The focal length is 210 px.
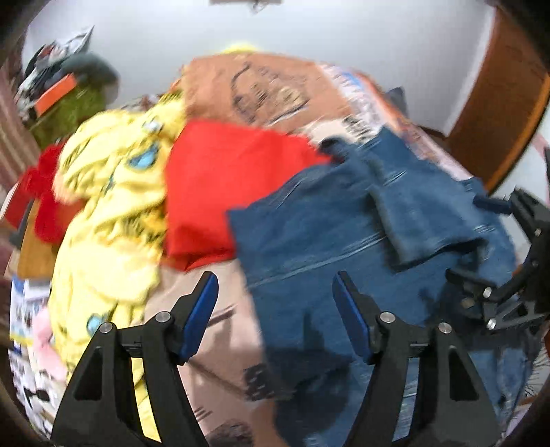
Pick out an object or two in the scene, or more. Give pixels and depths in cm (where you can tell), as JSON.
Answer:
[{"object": "yellow printed garment", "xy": [113, 206], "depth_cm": 22.3}, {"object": "blue denim jacket", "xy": [343, 241], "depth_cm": 21.9}, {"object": "red garment", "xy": [223, 193], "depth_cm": 26.6}, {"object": "wooden door", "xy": [498, 96]}]

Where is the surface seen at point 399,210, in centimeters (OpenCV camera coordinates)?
(13.4, -1.2, 20.0)

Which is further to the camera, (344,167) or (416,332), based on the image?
(344,167)

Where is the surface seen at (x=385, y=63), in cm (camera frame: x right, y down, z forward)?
(81.0, -116.4, 106.0)

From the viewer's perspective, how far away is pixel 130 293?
7.93 inches

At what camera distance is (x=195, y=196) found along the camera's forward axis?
9.88 inches

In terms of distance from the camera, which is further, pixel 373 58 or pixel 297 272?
pixel 373 58

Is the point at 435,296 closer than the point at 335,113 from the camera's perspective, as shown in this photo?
Yes

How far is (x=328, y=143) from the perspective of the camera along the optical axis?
29.1 centimetres

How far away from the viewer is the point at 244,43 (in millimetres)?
931

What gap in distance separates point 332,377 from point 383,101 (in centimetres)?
74.3

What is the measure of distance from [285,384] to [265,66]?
68.4 centimetres

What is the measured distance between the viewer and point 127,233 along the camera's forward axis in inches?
8.98

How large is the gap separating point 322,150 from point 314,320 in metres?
0.235

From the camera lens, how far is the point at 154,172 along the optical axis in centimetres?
27.3

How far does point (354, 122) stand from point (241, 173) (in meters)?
0.295

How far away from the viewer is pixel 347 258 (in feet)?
0.680

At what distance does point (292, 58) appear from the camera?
1.842ft
